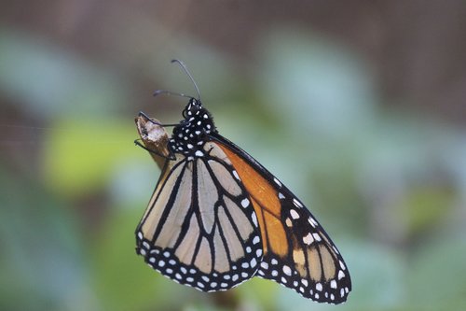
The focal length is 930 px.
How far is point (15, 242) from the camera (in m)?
0.227
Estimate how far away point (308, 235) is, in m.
0.209
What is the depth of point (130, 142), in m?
0.256
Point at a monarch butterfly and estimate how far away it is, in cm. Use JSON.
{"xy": [229, 217], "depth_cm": 22.4}
